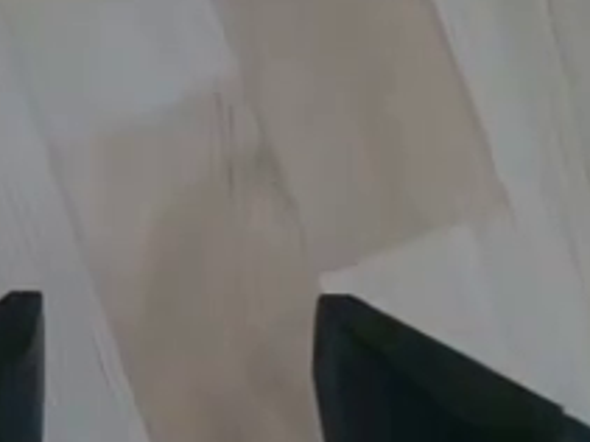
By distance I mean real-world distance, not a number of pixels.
Can you estimate how far pixel [476, 398] is from pixel [264, 99]? Use a full sentence.

Pixel [264, 99] and pixel [476, 398] are 134 mm apart.

Can you estimate how far pixel [348, 144] is from pixel [563, 373]? Use a full sentence.

Pixel [563, 373] and pixel [348, 144] are 70 mm apart.

Can you estimate how far pixel [468, 194] is from pixel [99, 275]? Use a full sentence.

Pixel [99, 275] and pixel [468, 194] are 85 mm apart.

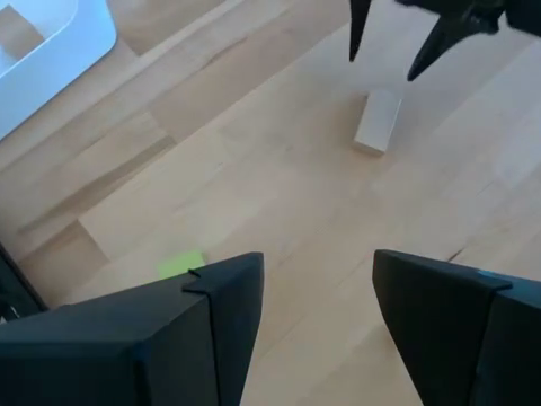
Can you estimate how far pixel [139, 360] is from pixel [216, 133]? Use a full sentence.

Pixel [216, 133] and pixel [139, 360] are 309 mm apart.

Can you estimate how far pixel [319, 102] is from pixel [174, 298]? Use a full sentence.

Pixel [174, 298] and pixel [319, 102] are 317 mm apart.

Can you estimate how far pixel [14, 352] is from pixel [363, 359]? Use a full sentence.

Pixel [363, 359] and pixel [14, 352] are 307 mm apart.

